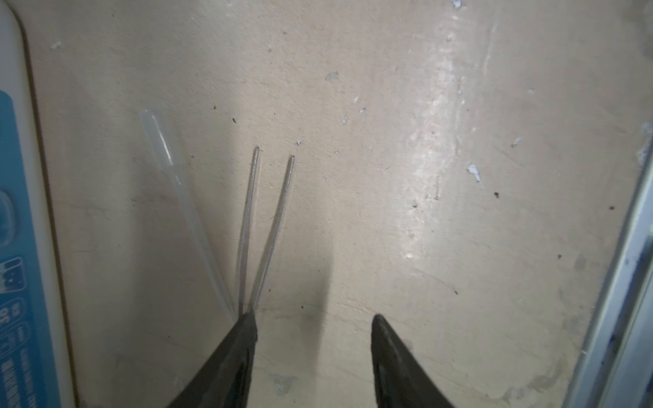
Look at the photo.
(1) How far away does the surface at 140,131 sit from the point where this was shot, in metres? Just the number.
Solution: 0.127
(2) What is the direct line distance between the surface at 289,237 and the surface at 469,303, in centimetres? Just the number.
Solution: 11.2
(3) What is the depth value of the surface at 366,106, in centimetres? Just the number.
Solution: 11.8
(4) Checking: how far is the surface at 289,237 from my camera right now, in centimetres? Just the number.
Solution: 13.3
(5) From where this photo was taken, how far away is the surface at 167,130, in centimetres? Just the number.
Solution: 12.6
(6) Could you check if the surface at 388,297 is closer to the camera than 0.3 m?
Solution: yes
